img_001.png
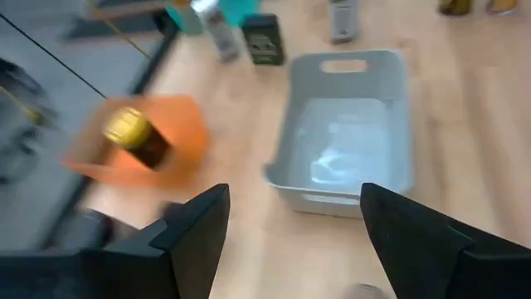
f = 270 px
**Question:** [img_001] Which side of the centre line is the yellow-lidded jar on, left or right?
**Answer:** left

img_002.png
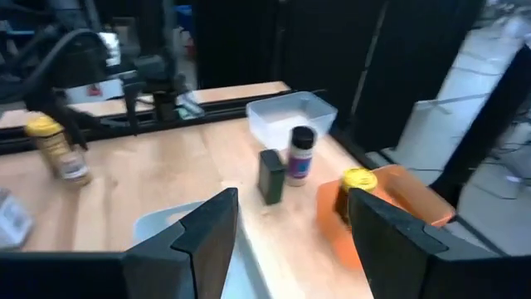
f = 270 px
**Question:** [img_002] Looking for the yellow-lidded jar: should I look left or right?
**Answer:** left

